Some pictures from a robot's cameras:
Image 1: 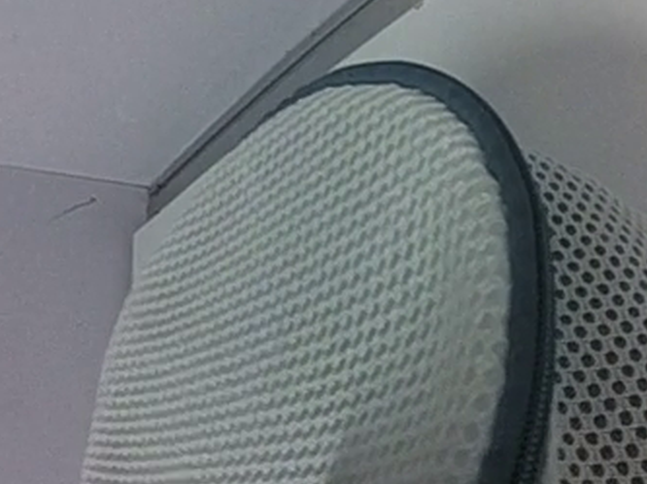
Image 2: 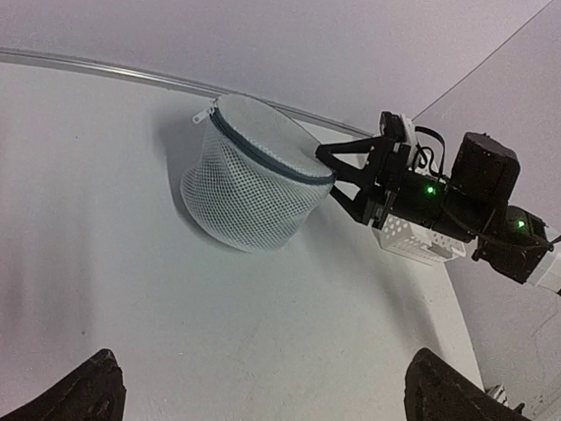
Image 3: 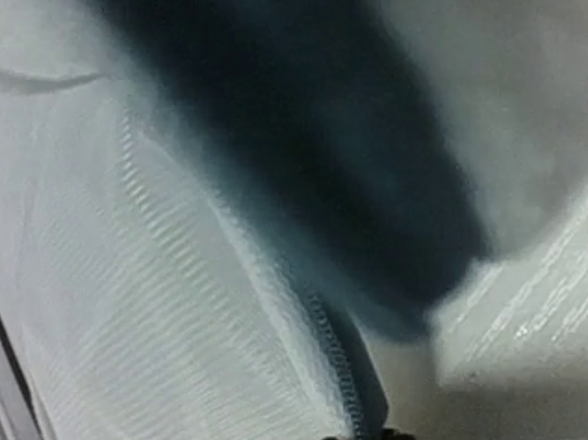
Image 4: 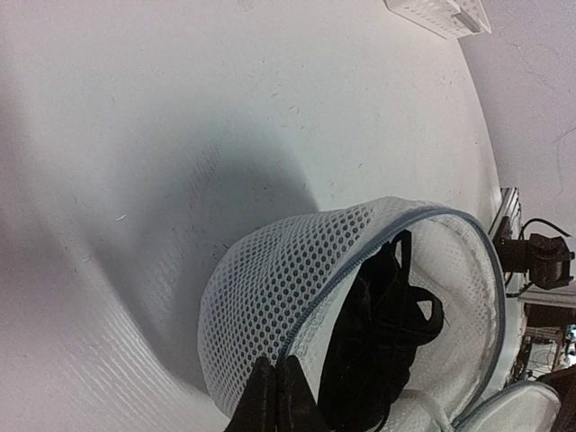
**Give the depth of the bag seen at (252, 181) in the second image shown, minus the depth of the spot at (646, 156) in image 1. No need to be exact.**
14 centimetres

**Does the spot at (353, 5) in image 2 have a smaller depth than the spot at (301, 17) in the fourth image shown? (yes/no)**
no

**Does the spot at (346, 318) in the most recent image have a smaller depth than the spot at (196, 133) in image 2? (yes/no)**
yes

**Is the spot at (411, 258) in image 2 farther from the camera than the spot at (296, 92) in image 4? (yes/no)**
yes

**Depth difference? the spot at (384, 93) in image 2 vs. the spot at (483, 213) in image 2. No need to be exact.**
approximately 44 centimetres

